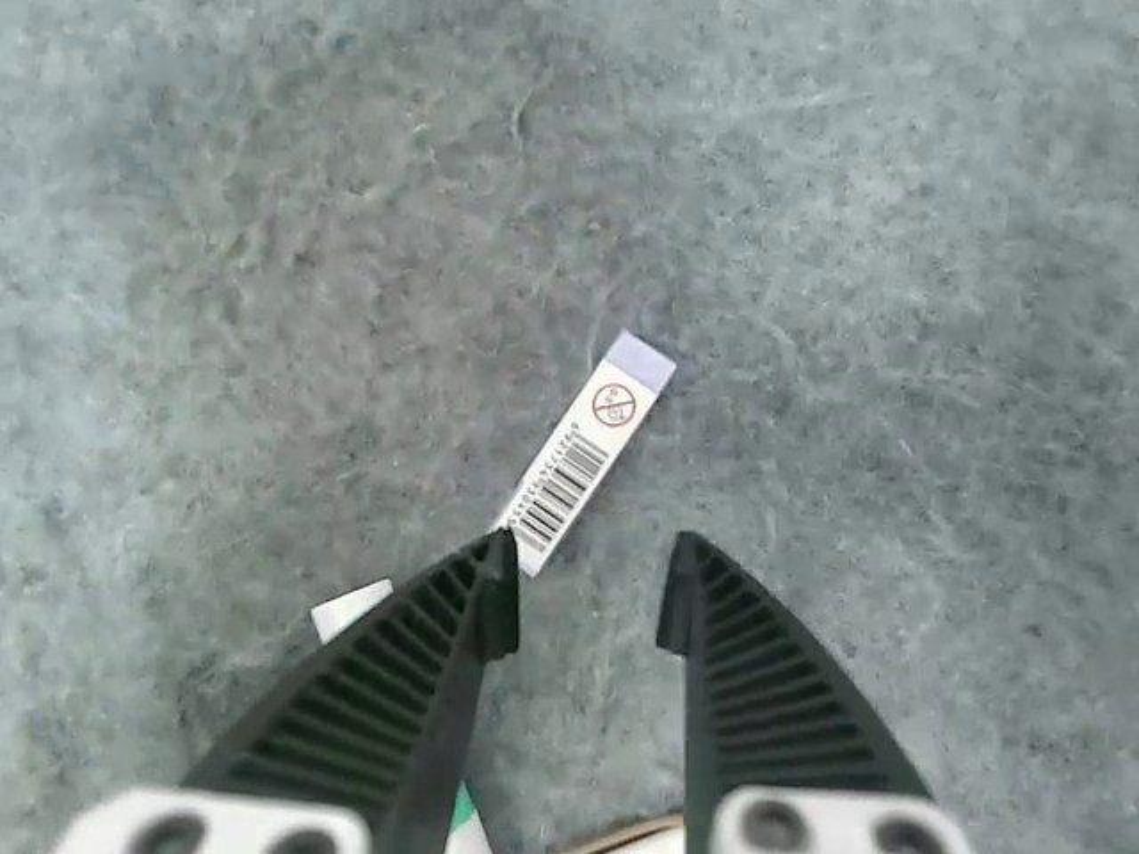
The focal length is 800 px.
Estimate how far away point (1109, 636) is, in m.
0.184
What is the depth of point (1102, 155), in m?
0.194
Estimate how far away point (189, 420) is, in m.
0.219
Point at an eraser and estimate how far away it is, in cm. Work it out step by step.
Position in the image: (581, 458)
Edge pixels: (550, 433), (607, 472)
Apparent size = √((607 − 550)² + (472 − 433)²) = 69 px
Actual size ≈ 1.8 cm
Depth = focal length × actual size ÷ apparent size = 800 × 1.8 ÷ 69 = 20.9 cm
